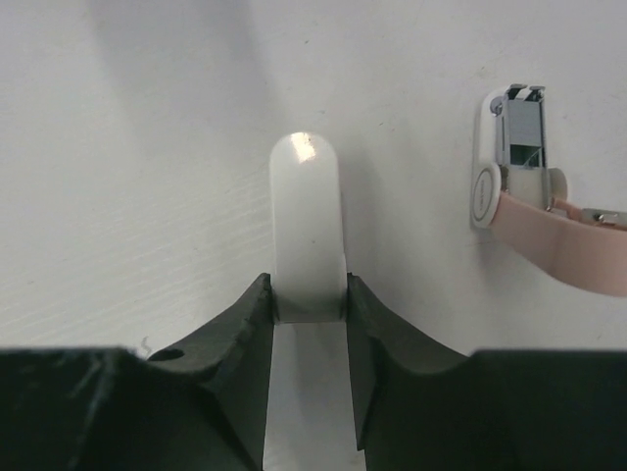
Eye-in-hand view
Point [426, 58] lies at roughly 7.0 inches from the camera.
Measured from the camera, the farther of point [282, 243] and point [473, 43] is point [473, 43].
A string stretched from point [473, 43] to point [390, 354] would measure 6.5 inches.
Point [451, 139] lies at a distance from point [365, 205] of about 1.9 inches.
